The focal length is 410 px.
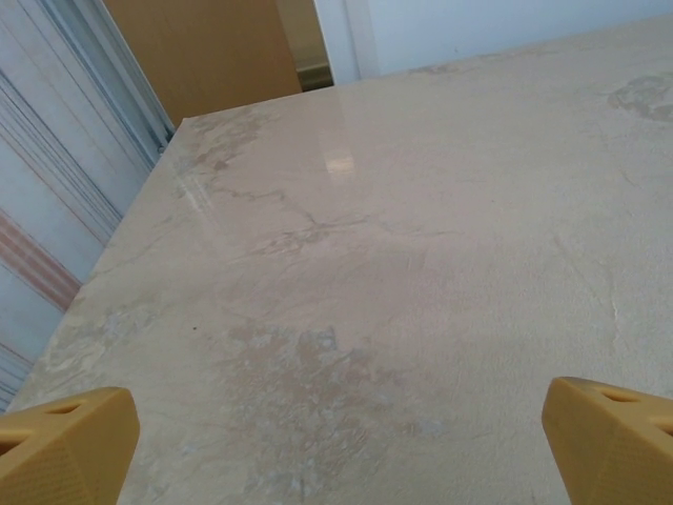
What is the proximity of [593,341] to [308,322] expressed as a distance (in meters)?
0.157

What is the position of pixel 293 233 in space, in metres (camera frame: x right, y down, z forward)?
(-0.030, -0.013, 0.324)

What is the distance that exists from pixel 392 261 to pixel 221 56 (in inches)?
64.45

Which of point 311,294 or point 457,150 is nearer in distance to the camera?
point 311,294

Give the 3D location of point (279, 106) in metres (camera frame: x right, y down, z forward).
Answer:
(-0.064, -0.172, 0.492)

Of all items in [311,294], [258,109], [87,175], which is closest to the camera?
[311,294]

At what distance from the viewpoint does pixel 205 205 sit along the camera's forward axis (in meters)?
0.383

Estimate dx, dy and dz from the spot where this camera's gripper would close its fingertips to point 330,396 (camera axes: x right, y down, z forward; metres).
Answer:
(-0.002, 0.045, 0.129)

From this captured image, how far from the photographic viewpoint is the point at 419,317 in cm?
24.3

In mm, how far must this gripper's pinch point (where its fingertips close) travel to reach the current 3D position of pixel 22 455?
58

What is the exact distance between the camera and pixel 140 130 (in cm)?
51.5

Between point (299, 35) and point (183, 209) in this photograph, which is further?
point (299, 35)

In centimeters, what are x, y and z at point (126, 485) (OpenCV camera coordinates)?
(-11.0, 12.5, 21.6)

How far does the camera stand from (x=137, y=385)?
0.259 m

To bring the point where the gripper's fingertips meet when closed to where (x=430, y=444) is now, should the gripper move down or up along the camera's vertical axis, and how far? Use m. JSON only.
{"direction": "down", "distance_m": 0.058}

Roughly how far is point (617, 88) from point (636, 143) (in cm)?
8.2

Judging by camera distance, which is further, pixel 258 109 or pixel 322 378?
pixel 258 109

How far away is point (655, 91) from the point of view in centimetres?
33.3

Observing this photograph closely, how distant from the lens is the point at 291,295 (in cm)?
28.0

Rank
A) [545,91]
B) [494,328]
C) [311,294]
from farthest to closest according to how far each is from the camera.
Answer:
[545,91] > [311,294] > [494,328]

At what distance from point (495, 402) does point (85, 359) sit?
0.269 metres

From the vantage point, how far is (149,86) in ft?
1.728

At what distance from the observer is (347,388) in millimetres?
223

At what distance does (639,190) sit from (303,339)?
0.783 feet

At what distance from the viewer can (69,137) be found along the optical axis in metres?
0.421

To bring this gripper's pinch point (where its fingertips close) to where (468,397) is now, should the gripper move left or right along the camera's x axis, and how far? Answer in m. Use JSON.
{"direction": "right", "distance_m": 0.067}

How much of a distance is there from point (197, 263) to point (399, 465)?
0.707 feet
